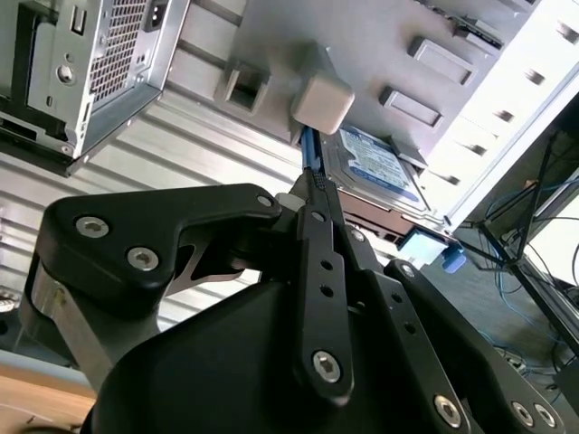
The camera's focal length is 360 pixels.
From the lens, the surface at 253,99 is about 31.1cm away.
Between the surface at 121,37 and the surface at 399,95, the one that lies farther from the camera is the surface at 399,95.
The depth offset of the surface at 167,322 relative to the surface at 99,112 is 26.9cm.
From the lens, the surface at 101,210 is about 8.0cm away.
